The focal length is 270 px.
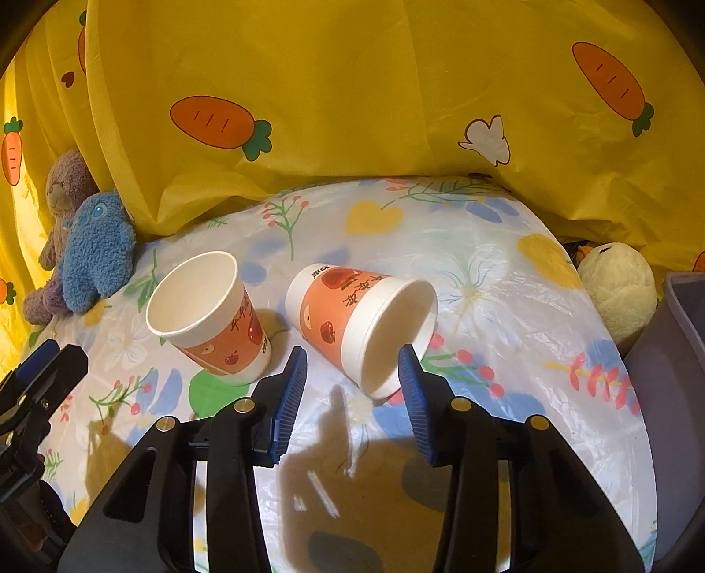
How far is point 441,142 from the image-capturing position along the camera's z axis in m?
0.232

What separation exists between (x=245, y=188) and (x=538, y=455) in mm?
428

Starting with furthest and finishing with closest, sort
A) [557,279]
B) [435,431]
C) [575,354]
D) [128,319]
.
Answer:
[128,319], [557,279], [575,354], [435,431]

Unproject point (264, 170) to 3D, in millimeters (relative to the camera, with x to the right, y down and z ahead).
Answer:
(-124, -170, 351)

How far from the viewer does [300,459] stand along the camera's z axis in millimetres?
137

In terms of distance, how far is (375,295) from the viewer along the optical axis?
0.131m

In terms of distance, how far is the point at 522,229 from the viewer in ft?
0.740

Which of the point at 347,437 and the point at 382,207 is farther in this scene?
the point at 382,207

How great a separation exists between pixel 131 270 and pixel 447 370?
450 mm

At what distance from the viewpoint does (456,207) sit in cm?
25.7

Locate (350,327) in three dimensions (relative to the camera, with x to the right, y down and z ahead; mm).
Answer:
(0, 19, 130)

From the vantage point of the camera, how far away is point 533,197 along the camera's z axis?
0.889 feet

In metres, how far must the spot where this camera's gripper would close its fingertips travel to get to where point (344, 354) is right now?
0.007

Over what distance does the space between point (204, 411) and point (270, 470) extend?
7.2 cm

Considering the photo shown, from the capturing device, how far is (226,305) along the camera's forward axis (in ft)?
0.451

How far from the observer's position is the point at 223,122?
29.9 cm

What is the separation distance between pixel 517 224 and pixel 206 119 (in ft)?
1.359

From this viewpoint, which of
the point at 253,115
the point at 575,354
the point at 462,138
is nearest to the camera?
the point at 575,354

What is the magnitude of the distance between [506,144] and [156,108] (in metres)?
0.442

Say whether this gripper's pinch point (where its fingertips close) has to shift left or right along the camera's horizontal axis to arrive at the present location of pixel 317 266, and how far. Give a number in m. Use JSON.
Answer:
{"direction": "left", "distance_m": 0.023}

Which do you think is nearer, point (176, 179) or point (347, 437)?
point (347, 437)

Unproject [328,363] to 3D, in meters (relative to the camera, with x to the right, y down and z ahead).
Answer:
(-0.016, 0.052, 0.182)

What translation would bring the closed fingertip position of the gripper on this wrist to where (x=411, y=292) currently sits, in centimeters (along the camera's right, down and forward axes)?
(3.0, -3.4, 0.7)

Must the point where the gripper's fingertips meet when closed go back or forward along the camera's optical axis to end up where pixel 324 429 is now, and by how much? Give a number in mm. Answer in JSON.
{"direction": "forward", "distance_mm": 20}

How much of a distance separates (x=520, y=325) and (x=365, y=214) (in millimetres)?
186

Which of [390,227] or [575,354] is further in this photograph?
[390,227]

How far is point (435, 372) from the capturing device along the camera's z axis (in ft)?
0.534
